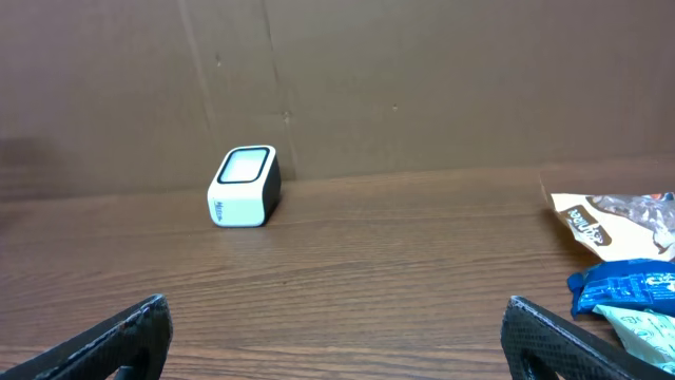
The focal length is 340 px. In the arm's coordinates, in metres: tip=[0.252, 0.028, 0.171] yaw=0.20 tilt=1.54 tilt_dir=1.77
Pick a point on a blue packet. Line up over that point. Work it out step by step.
Blue packet: at (629, 284)
Where the gripper would land: below the image
Offset right in the image ≈ 0.222 m
Offset up in the image ≈ 0.144 m
Image right, in the arm's axes = (cos(yaw), sin(yaw)) = (cos(0.20), sin(0.20)) = (0.980, 0.199)
Image up, in the arm's axes = (-sin(yaw), cos(yaw)) = (-0.199, 0.980)
Move = offset right × image right + offset up × image up = 0.222 × (0.980, 0.199) + 0.144 × (-0.199, 0.980) = (0.189, 0.185) m
Goal = tip + move = (0.252, 0.028) + (0.189, 0.185) = (0.441, 0.213) m
Length of the move = √(0.189² + 0.185²) = 0.264 m
Lined up already (within 0.02 m)? 0.264 ≥ 0.02, so no
